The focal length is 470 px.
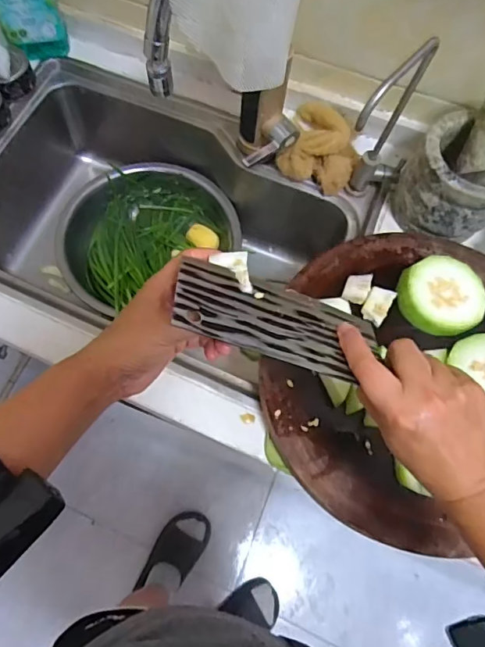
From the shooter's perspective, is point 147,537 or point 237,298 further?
point 147,537

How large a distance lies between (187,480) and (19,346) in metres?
0.813

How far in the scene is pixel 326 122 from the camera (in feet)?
2.393

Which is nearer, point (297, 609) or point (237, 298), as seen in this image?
point (237, 298)

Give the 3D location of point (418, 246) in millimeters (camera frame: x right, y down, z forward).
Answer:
(236, -106, 657)

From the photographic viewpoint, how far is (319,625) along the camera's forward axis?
49.00 inches

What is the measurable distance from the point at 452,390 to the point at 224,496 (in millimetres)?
1060

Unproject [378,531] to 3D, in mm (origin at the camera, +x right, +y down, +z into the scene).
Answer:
(143, 222, 536)

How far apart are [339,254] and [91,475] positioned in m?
0.970

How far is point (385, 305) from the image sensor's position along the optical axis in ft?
1.982

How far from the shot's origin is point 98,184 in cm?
83.7

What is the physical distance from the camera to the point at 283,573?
1.266m

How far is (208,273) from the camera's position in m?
0.362

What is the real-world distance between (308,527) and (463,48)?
1124 mm

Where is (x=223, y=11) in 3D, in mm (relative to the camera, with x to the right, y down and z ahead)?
(-19, -313, 452)

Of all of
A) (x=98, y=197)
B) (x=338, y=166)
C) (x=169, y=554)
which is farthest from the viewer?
(x=169, y=554)

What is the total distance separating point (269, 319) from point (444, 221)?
40.5 centimetres

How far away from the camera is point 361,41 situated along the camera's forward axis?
24.61 inches

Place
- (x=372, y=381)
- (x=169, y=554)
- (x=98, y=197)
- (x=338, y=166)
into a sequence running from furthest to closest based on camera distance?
(x=169, y=554), (x=98, y=197), (x=338, y=166), (x=372, y=381)

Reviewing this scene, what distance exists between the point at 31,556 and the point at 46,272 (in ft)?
2.566

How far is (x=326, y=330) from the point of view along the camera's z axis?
1.256ft

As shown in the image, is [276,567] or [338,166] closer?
[338,166]

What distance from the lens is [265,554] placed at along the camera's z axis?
4.163 ft
